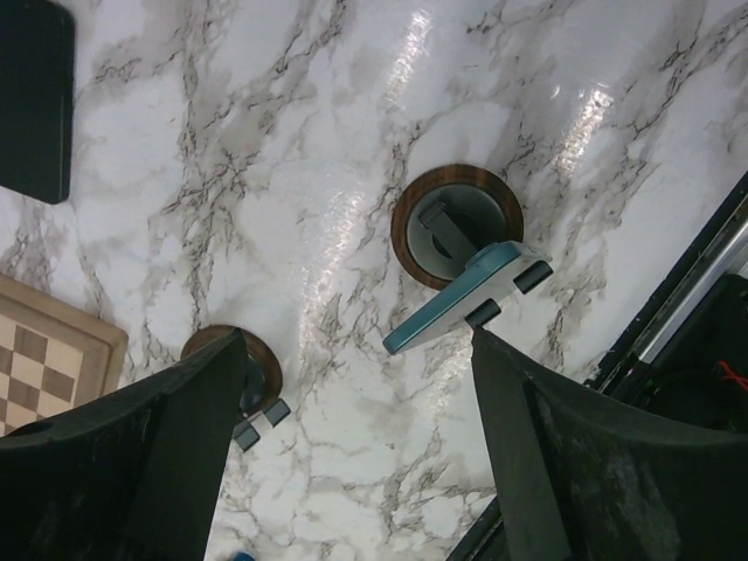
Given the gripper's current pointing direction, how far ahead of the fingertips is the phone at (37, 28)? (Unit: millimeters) Roughly 260mm
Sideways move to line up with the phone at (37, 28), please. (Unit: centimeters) Left: 22.8cm
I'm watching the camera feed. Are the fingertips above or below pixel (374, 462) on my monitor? Above
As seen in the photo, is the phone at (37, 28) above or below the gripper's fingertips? Above
